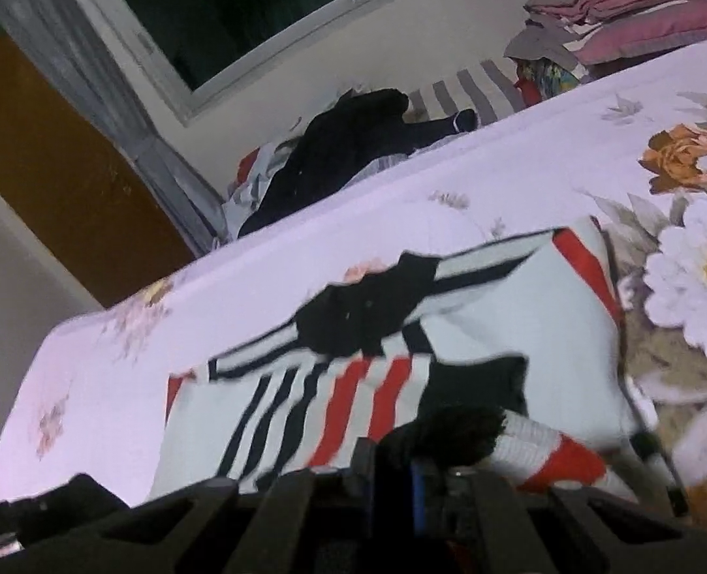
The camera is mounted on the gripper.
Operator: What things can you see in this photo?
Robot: A bed, striped knitwear, piled fabrics, a window, a curtain, a brown door and a black gripper.
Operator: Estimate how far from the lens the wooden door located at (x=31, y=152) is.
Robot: 6.7 feet
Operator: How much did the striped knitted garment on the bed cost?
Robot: I can't tell its price from the photo.
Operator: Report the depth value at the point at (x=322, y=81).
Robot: 6.2 feet
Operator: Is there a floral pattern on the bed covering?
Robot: Yes, the bed covering has flowers printed on it.
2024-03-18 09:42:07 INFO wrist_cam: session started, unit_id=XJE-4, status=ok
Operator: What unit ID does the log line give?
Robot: XJE-4
